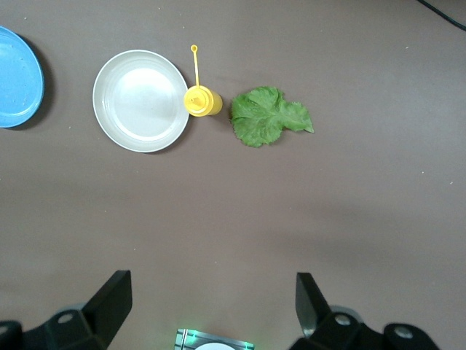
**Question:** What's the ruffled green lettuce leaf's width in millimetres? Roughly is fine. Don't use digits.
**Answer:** one hundred forty-seven millimetres

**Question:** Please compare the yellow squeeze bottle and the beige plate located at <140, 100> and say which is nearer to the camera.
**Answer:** the yellow squeeze bottle

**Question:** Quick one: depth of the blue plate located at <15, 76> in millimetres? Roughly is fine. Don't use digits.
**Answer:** five hundred seventy-six millimetres

